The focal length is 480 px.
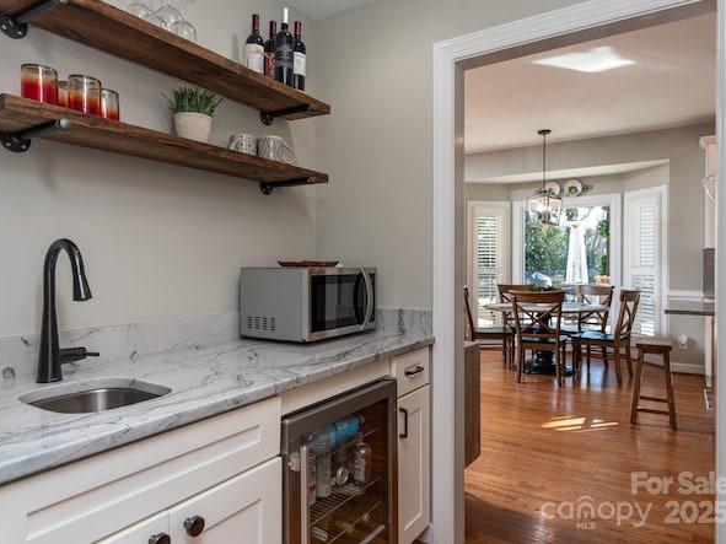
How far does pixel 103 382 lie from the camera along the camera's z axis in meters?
1.37

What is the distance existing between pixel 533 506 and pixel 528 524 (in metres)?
0.17

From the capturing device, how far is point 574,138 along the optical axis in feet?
19.1

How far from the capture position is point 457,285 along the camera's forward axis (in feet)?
7.06

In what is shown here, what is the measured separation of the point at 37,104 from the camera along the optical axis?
121cm

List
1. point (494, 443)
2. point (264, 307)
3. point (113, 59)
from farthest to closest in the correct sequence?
point (494, 443)
point (264, 307)
point (113, 59)

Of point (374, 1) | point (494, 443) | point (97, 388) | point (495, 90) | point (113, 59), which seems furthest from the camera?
point (495, 90)

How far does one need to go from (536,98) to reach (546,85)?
350 millimetres

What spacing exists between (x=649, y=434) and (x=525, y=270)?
13.2 feet

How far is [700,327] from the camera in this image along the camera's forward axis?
5.28 metres

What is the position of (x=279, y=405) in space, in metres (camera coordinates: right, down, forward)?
(-0.23, 0.37, 1.33)

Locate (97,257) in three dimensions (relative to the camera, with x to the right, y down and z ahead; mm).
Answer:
(-865, -48, 1584)

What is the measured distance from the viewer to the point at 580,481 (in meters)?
2.69

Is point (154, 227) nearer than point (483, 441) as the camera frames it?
Yes

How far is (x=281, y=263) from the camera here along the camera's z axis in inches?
84.5

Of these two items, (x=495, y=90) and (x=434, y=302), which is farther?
(x=495, y=90)

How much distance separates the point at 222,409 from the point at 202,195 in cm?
110

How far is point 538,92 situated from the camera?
4.21 meters

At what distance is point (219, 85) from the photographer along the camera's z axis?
1.89 metres

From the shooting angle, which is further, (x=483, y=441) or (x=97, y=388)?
(x=483, y=441)

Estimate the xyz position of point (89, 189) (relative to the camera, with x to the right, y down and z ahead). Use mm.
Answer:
(-885, -266, 1569)

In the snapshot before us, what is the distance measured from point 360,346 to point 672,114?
4.72m

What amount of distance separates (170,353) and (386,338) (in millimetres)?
857
